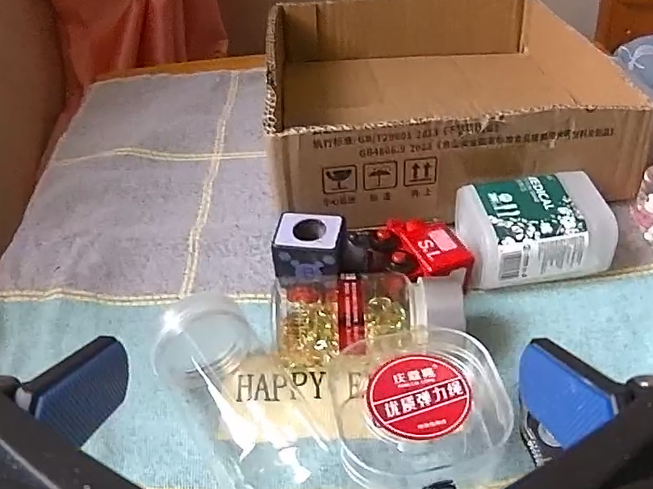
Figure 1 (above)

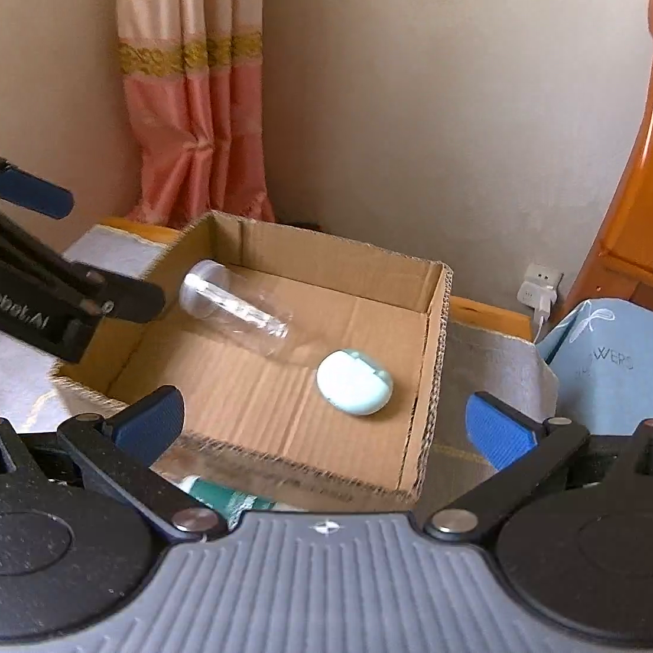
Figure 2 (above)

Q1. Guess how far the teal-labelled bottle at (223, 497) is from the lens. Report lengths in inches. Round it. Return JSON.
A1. {"result_in": 10}

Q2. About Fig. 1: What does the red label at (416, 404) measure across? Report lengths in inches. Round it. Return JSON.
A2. {"result_in": 2}

